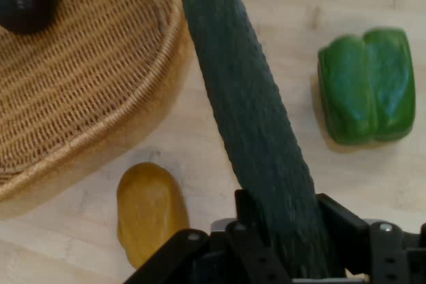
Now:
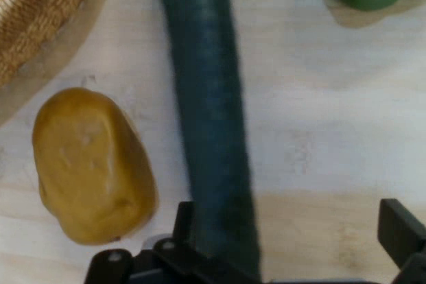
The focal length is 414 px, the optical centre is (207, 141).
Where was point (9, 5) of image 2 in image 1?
[122, 114]
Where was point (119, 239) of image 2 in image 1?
hidden
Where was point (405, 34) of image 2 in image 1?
[371, 163]
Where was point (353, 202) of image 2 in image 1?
hidden
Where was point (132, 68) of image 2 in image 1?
[186, 151]
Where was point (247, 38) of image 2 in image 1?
hidden
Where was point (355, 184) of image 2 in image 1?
hidden
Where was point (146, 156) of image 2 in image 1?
[187, 215]
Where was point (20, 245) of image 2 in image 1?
[89, 263]
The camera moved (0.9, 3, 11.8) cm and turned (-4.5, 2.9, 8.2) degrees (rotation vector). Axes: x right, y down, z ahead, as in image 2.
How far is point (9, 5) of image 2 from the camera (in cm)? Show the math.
Same point in image 1: (122, 114)
Lens distortion: small
With the camera's turn undone = (122, 114) rotated by (4.5, -2.9, -8.2) degrees = (94, 95)
Parallax in y = 95 − 5 = 90 px
Pixels from centre = 95 − 141 = -46 px
Depth = (focal length × move down − pixels from centre × move ahead) ÷ parallax = (414 × 3 − (-46) × 11.8) ÷ 90 = (1242 − (-542.8)) ÷ 90 = 1784.8 ÷ 90 = 19.8 cm
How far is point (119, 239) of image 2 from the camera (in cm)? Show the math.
Same point in image 1: hidden, so can't triangulate
Estimated depth ≈ 23.7 cm
